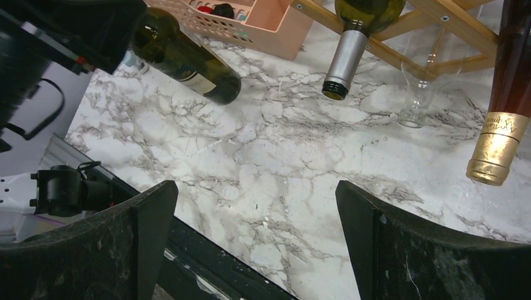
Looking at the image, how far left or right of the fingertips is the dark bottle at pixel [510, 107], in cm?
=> right by 21.6 cm
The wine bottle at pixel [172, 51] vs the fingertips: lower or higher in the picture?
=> higher
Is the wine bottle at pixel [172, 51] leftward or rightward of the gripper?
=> left
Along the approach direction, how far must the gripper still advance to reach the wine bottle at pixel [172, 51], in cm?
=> 25.5 cm
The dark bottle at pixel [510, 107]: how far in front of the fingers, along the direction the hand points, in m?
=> 0.097 m
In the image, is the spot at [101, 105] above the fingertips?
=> yes
